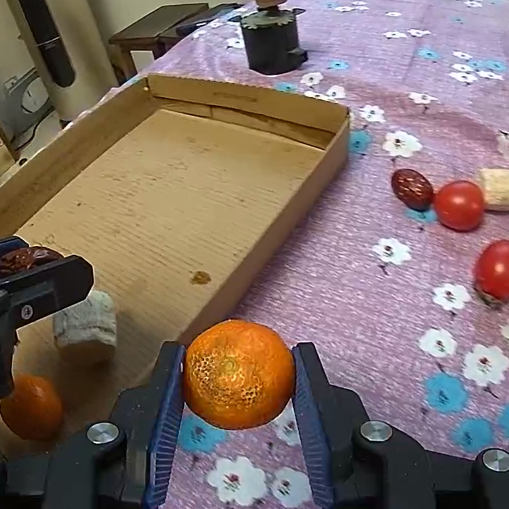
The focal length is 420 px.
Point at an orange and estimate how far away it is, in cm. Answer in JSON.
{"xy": [237, 365], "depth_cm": 10.5}
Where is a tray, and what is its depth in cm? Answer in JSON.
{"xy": [177, 186], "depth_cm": 29.4}
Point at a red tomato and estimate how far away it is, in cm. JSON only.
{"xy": [458, 201], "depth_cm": 21.6}
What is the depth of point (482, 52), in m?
0.369
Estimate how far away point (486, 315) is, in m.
0.189
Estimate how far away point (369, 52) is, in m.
0.394
